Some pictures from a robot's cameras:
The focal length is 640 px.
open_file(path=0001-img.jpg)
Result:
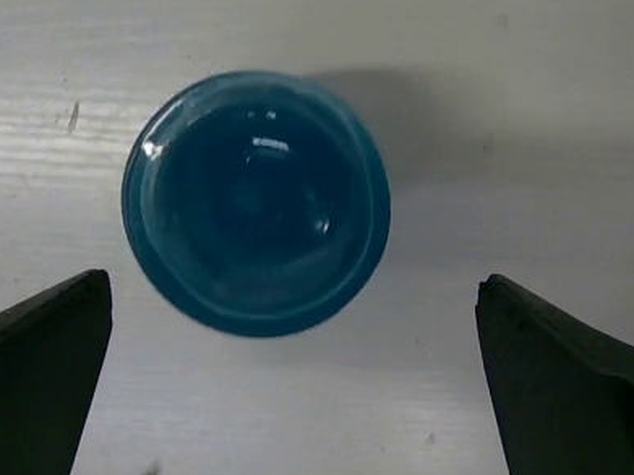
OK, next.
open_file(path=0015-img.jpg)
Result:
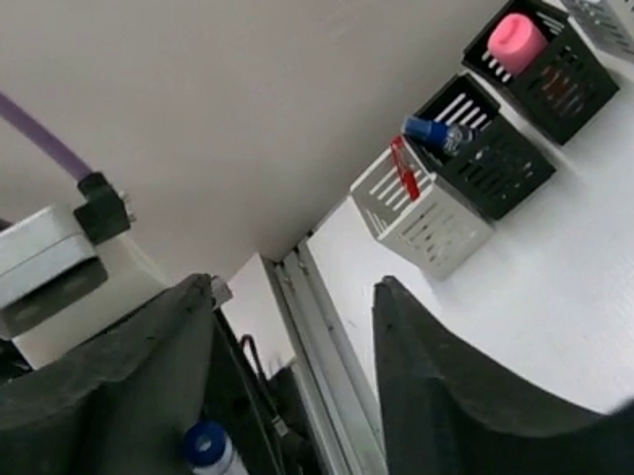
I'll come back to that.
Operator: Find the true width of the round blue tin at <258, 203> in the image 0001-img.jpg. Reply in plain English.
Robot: Maybe 6.4 cm.
